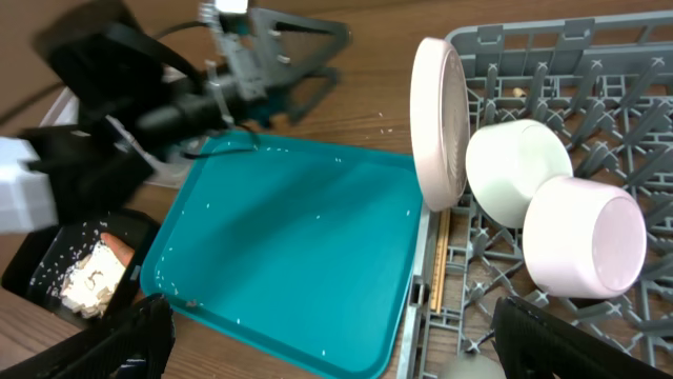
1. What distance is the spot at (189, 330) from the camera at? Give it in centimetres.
48.6
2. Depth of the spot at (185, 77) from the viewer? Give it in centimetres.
29.1
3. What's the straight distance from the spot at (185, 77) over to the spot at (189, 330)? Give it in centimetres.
36.6
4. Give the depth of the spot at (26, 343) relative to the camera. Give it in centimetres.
56.8
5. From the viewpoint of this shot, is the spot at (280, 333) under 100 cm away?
Yes.
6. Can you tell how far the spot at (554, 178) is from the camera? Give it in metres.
0.327
